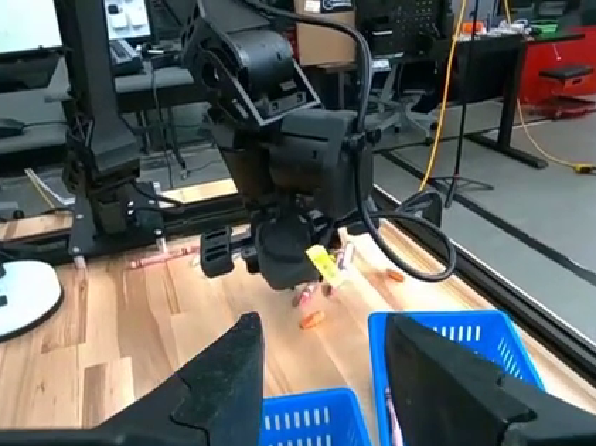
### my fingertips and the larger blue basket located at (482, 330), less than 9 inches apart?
No.

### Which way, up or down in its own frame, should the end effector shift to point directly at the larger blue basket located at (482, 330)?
Down.

